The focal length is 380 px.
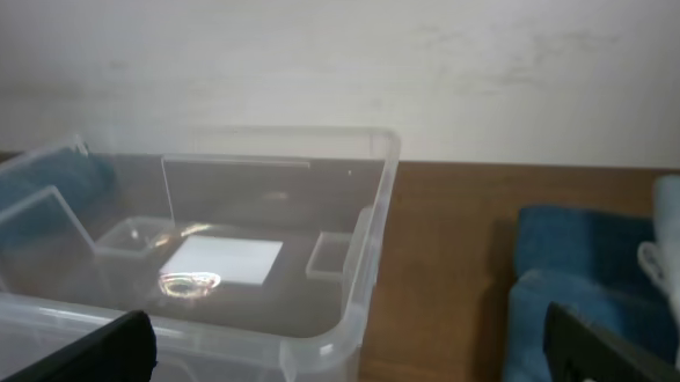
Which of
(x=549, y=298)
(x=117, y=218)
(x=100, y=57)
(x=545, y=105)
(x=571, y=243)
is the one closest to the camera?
(x=549, y=298)

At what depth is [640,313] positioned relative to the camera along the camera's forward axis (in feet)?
0.905

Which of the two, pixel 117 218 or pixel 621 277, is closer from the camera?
pixel 621 277

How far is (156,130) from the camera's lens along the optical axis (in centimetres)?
44.1

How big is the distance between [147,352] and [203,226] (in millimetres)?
424

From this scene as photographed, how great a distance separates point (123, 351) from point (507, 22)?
58.0cm

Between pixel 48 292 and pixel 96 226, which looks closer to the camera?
pixel 48 292

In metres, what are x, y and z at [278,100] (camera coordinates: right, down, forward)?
(-0.105, -0.154, 0.637)

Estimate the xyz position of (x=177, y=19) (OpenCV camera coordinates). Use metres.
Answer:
(-0.265, -0.281, 0.605)

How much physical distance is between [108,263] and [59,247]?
0.053 meters

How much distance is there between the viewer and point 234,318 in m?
0.354

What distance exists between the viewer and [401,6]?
53.2 centimetres

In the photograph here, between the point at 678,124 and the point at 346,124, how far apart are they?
0.476 m

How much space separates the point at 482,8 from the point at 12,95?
0.895 meters

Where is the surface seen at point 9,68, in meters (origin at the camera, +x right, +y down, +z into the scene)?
(-0.648, -0.240, 0.719)

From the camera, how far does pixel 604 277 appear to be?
313 millimetres

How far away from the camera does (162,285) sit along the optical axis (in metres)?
0.397

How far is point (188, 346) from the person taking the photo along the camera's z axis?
17.5cm

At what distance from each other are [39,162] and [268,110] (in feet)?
1.116

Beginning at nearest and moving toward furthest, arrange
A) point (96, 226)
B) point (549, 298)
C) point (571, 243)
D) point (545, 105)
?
point (549, 298) < point (571, 243) < point (96, 226) < point (545, 105)

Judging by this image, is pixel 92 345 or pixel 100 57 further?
pixel 100 57

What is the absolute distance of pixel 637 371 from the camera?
6.5 cm

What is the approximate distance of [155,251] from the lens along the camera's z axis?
0.451 metres
